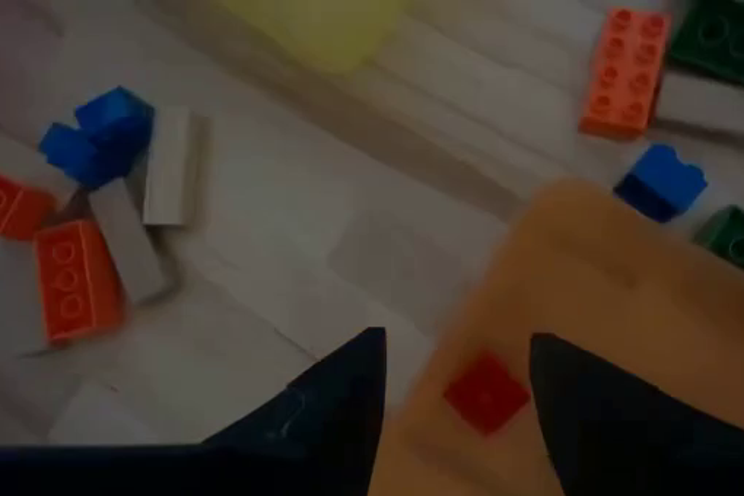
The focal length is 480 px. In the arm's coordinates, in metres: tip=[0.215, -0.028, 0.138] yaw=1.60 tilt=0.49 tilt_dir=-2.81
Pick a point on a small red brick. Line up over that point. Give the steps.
Small red brick: at (487, 396)
Spot straight below the gripper: (484, 328)
Gap right in the picture ≈ 0.002 m
Gap up in the picture ≈ -0.033 m
Picture right, in the arm's axes = (cos(yaw), sin(yaw)) = (cos(1.60), sin(1.60)) = (-0.029, 1.000)
Picture up, in the arm's axes = (-sin(yaw), cos(yaw)) = (-1.000, -0.029)
Move = gap right × picture right + gap up × picture up = 0.002 × (-0.029, 1.000) + (-0.033) × (-1.000, -0.029) = (0.033, 0.003) m
Target = tip + move = (0.215, -0.028) + (0.033, 0.003) = (0.248, -0.025) m
Distance to move = √(0.033² + 0.003²) = 0.033 m
Already lined up (within 0.02 m)? 0.033 ≥ 0.02, so no
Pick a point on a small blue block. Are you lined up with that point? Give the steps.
Small blue block: at (663, 180)
Spot straight below the gripper: (484, 328)
Gap right in the picture ≈ 0.087 m
Gap up in the picture ≈ 0.072 m
Picture right, in the arm's axes = (cos(yaw), sin(yaw)) = (cos(1.60), sin(1.60)) = (-0.029, 1.000)
Picture up, in the arm's axes = (-sin(yaw), cos(yaw)) = (-1.000, -0.029)
Move = gap right × picture right + gap up × picture up = 0.087 × (-0.029, 1.000) + 0.072 × (-1.000, -0.029) = (-0.075, 0.085) m
Target = tip + move = (0.215, -0.028) + (-0.075, 0.085) = (0.140, 0.057) m
Distance to move = √((-0.075)² + 0.085²) = 0.113 m
Lined up (within 0.02 m)? 0.113 ≥ 0.02, so no
